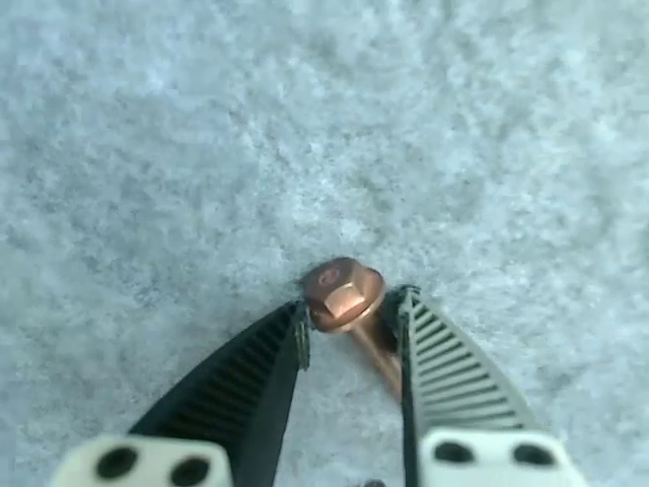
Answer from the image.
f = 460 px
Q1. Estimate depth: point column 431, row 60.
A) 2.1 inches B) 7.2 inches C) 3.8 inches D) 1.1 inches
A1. C

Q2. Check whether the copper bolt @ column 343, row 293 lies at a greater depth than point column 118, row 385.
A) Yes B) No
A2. B

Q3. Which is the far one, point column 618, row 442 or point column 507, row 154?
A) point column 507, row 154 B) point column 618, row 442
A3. B

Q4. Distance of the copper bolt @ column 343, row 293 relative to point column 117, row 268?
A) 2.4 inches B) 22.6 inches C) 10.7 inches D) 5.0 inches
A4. A

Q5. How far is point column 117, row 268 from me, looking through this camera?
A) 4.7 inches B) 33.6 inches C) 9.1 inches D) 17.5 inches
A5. A

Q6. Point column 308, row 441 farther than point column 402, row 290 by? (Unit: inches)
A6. 0.9 inches.

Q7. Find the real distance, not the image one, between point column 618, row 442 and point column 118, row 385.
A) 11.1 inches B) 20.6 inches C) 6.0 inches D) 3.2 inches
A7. C

